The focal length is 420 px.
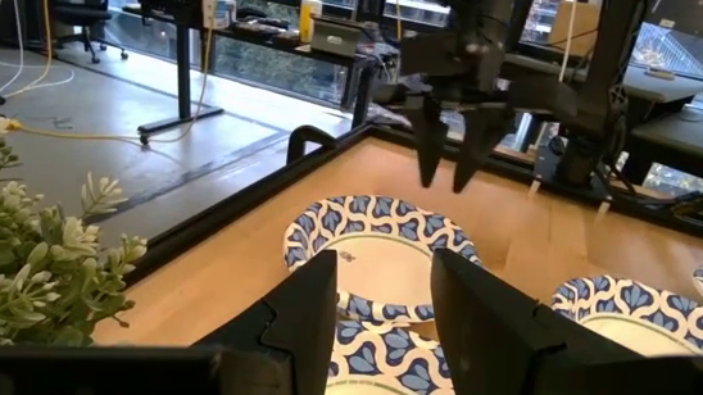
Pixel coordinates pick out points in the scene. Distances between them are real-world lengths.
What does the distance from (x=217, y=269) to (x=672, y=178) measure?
0.98 m

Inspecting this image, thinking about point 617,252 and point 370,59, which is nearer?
point 617,252

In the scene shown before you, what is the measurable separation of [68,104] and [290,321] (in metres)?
3.64

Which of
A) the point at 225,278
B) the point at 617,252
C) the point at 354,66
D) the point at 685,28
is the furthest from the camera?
the point at 354,66

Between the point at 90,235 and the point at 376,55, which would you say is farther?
the point at 376,55

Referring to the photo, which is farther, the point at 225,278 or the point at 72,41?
the point at 72,41

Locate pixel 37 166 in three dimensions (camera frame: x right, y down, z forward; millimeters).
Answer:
(-1688, -169, 2184)

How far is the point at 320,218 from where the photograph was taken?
43.8cm

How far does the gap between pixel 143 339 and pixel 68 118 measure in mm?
3064

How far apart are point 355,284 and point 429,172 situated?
0.437 feet

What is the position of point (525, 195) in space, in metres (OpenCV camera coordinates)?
(0.276, -0.003, 0.663)

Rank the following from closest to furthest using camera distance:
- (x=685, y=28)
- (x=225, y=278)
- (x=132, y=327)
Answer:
1. (x=132, y=327)
2. (x=225, y=278)
3. (x=685, y=28)

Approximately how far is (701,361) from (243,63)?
3.81m

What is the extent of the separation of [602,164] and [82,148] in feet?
8.82

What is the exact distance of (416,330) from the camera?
0.34m

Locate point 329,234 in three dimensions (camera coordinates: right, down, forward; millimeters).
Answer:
(-24, 38, 439)

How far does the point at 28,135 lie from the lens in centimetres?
248.5

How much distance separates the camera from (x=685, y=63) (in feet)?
8.32

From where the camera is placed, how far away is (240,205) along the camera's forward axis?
0.48 metres

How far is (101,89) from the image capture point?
3.37 m

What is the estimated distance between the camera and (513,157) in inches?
29.29

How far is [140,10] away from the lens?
2235mm

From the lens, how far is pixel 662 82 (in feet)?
3.52
